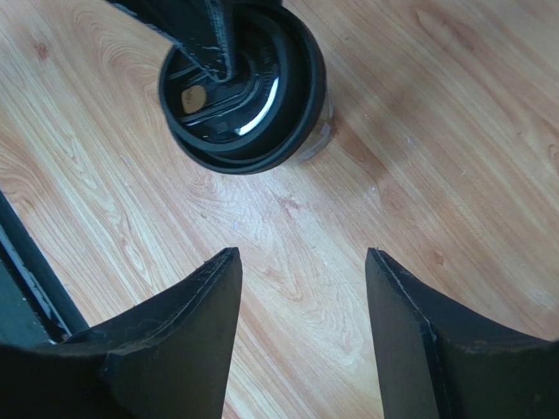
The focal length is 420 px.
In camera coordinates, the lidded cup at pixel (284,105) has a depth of 19.3 cm.
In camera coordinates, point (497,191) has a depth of 26.0 cm.
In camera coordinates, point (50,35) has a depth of 37.5 cm.
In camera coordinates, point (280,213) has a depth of 30.8 cm.
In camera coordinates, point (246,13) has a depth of 19.3 cm.
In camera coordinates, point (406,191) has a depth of 27.8 cm.
